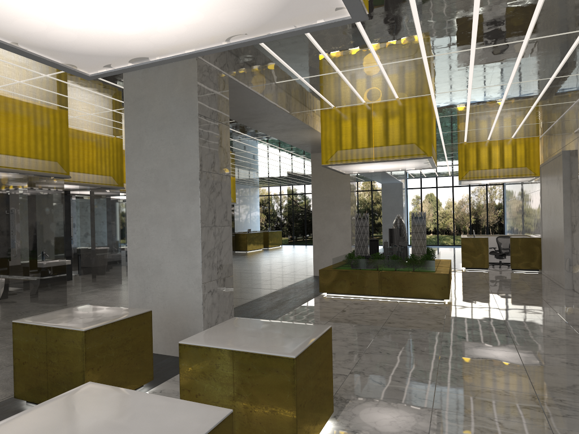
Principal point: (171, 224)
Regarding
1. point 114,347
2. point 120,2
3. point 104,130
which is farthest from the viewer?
point 104,130

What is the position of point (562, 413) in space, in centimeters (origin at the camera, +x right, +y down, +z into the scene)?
(481, 233, 596)

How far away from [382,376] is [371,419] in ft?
5.88

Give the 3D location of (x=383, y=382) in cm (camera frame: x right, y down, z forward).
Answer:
(314, 236, 721)

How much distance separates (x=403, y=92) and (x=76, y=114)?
953 cm

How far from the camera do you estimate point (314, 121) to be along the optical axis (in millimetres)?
15499

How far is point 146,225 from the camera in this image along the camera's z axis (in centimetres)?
913

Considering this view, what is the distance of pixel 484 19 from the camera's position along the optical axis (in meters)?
8.44

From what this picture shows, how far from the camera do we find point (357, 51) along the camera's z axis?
9.94 meters

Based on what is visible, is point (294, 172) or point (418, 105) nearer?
point (418, 105)

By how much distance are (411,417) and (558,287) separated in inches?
573

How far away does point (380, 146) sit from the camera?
563 inches

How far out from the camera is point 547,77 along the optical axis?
12.0m

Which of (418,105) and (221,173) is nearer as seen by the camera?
(221,173)

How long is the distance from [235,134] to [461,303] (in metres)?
9.80

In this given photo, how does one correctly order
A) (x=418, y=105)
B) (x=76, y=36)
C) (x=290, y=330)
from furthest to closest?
(x=418, y=105)
(x=290, y=330)
(x=76, y=36)

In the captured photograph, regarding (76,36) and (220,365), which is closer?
(76,36)

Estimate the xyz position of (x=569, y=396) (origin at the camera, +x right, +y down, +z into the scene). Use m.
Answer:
(5.35, 2.32, 6.50)

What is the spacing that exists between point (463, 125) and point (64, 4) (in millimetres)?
18720

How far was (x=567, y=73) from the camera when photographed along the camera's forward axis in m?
11.8

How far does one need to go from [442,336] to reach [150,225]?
253 inches

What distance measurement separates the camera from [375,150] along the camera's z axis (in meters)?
14.4

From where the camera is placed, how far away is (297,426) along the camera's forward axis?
15.0ft
